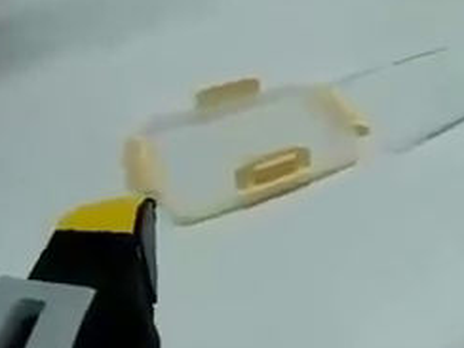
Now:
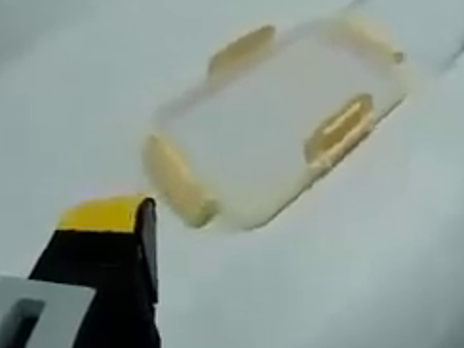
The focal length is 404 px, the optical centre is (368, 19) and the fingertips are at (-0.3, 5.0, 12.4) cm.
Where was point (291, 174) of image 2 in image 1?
[227, 196]
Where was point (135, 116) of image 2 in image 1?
[133, 123]
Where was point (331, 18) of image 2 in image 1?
[319, 86]
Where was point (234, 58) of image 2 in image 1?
[220, 98]
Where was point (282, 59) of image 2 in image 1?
[266, 110]
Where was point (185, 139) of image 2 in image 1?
[160, 149]
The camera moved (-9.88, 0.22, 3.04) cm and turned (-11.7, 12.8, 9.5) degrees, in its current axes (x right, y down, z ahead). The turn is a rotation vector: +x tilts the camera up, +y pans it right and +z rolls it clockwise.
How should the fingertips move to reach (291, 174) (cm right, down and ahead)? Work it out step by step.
Same point in image 1: (227, 196)
Lens distortion: too large to triangulate
Depth ≈ 23.5 cm
Right of the camera ≈ -4.8 cm
Down from the camera ≈ 9.6 cm
From the fingertips = (right, down, depth) − fingertips = (-4.8, 9.6, 23.5) − (-0.3, 5.0, 12.4) = (-4.5, 4.6, 11.1) cm
Between the fingers? no
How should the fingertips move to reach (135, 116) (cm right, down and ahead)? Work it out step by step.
Same point in image 1: (133, 123)
Lens distortion: too large to triangulate
Depth ≈ 24.6 cm
Right of the camera ≈ -16.5 cm
Down from the camera ≈ 6.9 cm
From the fingertips = (right, down, depth) − fingertips = (-16.5, 6.9, 24.6) − (-0.3, 5.0, 12.4) = (-16.2, 1.9, 12.2) cm
Between the fingers? no
